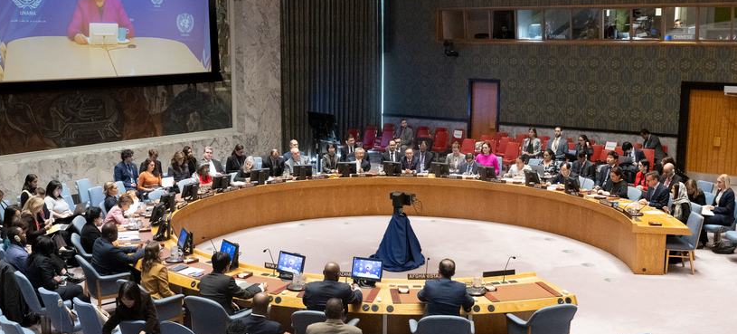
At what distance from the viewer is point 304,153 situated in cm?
1968

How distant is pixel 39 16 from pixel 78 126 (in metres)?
2.10

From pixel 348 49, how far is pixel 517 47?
429 centimetres

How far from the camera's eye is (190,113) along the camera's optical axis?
16.6 metres

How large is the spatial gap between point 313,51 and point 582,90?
21.4ft

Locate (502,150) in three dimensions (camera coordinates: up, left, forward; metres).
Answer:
(0.37, -3.03, 18.17)

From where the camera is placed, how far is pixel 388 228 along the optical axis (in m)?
11.1

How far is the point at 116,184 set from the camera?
11.3 m

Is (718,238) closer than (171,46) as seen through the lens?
Yes

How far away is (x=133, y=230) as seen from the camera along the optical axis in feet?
32.9

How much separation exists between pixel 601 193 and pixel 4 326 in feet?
28.6

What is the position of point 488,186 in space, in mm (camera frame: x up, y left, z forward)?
(-336, -2036, 13581)

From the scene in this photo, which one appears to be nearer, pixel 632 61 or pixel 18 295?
pixel 18 295

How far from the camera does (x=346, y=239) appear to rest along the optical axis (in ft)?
41.3

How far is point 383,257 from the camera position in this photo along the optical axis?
11.1 m

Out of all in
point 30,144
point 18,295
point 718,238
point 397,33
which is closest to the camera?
point 18,295

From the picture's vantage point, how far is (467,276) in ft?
34.6

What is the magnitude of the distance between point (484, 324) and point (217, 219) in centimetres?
594

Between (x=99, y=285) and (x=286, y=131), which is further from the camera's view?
(x=286, y=131)

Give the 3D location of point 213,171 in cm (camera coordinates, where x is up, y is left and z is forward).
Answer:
(-8, 278, 1456)

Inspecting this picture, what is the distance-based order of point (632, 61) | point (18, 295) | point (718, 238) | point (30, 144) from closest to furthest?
point (18, 295), point (718, 238), point (30, 144), point (632, 61)

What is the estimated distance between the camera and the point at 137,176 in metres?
13.8

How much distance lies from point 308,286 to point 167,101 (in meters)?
9.78
